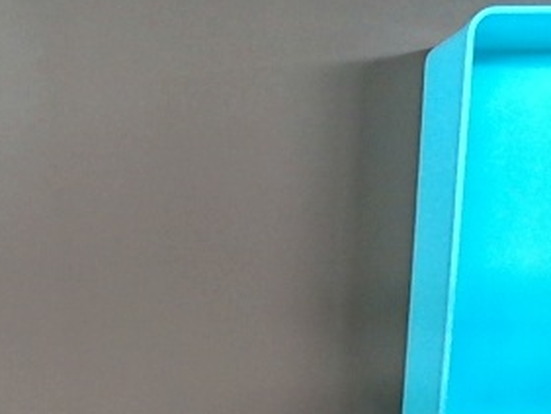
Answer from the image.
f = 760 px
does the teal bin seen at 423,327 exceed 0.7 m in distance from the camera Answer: No
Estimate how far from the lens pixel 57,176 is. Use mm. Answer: 474 mm
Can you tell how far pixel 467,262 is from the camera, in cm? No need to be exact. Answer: 52 cm
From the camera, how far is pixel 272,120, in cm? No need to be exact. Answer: 49 cm
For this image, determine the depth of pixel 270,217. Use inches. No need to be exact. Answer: 20 in
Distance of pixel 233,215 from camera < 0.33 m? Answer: No
